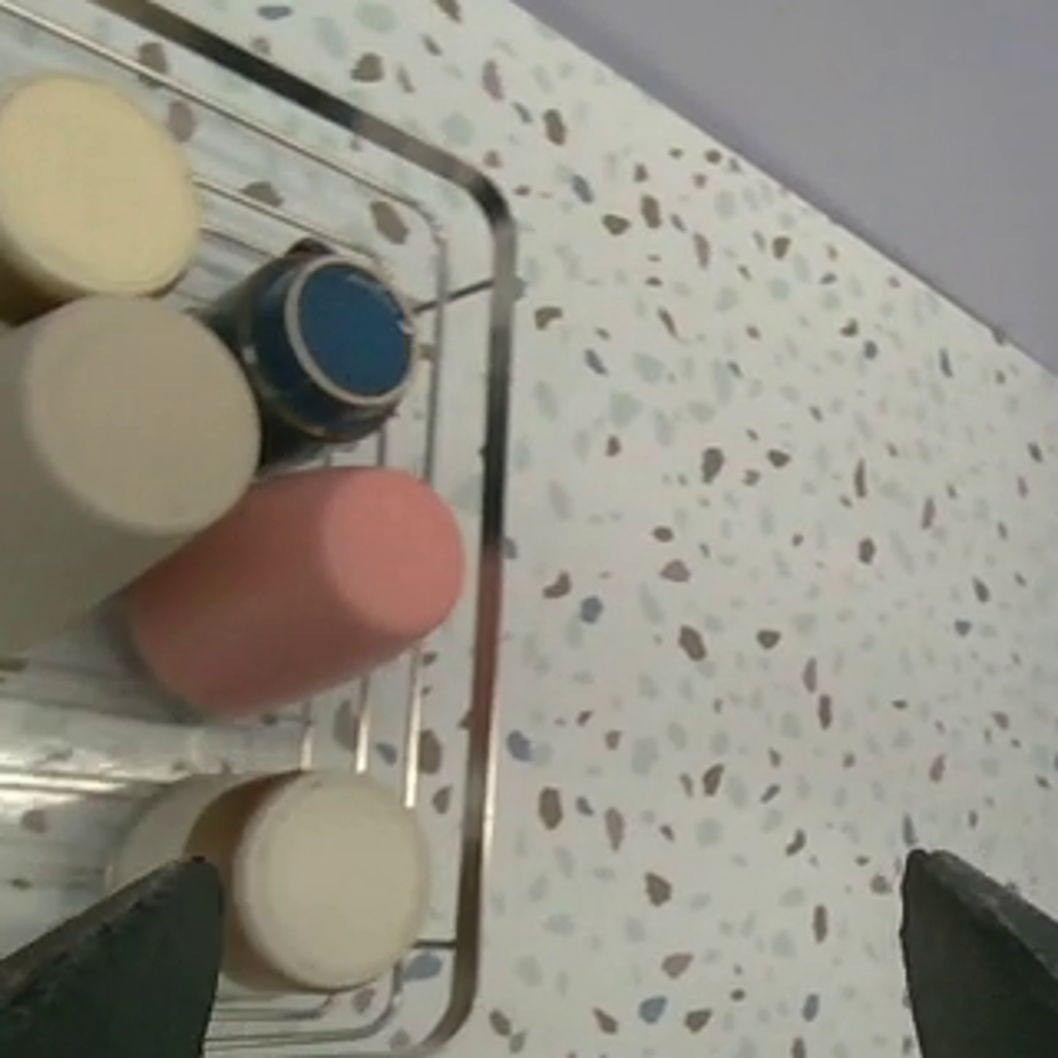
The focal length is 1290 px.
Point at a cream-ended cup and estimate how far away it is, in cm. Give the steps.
Pixel: (319, 851)
Edge pixels: (271, 775), (271, 990)
Apparent span = 990 - 775 = 215 px
Actual span ≈ 6.2 cm
Depth = focal length · actual span / apparent span = 1290 · 6.2 / 215 = 37.2 cm
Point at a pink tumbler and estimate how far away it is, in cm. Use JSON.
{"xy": [332, 570], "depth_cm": 37.0}
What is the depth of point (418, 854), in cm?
40.1
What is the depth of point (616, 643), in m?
0.63
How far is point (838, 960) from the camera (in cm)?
71.9
